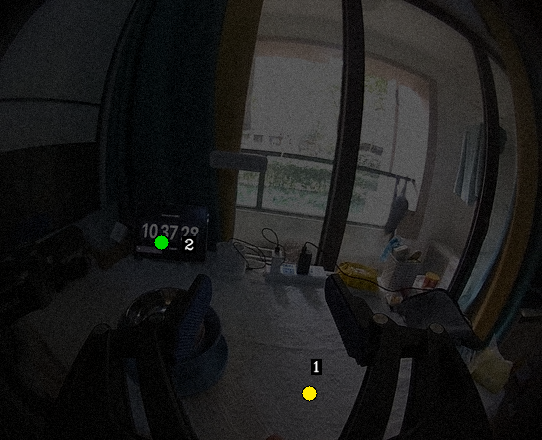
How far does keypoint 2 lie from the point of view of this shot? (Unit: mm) The camera's distance to keypoint 2 comes out to 582 millimeters.
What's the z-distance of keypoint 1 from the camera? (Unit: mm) Keypoint 1 lies at roughly 256 millimeters from the camera.
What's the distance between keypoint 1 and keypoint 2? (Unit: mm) The real-world distance between keypoint 1 and keypoint 2 is approximately 561 millimeters.
